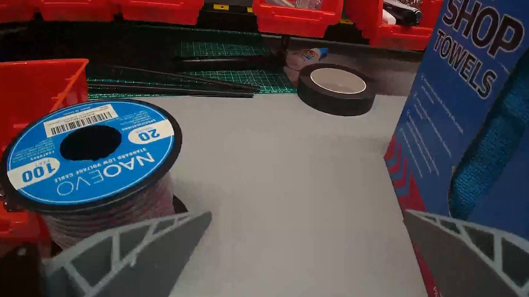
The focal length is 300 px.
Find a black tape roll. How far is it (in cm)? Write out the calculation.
Location: (331, 88)
Opposite edges: (298, 83), (374, 96)
Size in the image = √((374 − 298)² + (96 − 83)²) = 77 px
Actual size ≈ 10.2 cm
Depth = focal length × actual size ÷ size in the image = 300 × 10.2 ÷ 77 = 39.7 cm
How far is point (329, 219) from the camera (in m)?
0.246
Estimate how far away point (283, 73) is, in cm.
45.8
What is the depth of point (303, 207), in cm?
25.2
